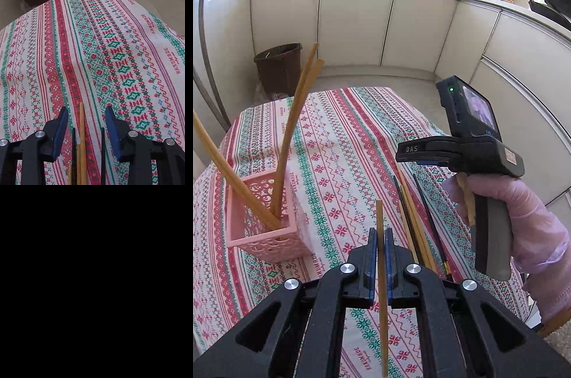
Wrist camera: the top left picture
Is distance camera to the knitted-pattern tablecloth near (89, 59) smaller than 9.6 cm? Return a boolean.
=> false
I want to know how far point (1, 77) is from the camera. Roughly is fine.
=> I'd estimate 21 cm.
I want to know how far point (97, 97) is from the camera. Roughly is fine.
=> Estimated at 15 cm.
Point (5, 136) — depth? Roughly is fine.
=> Maybe 18 cm.
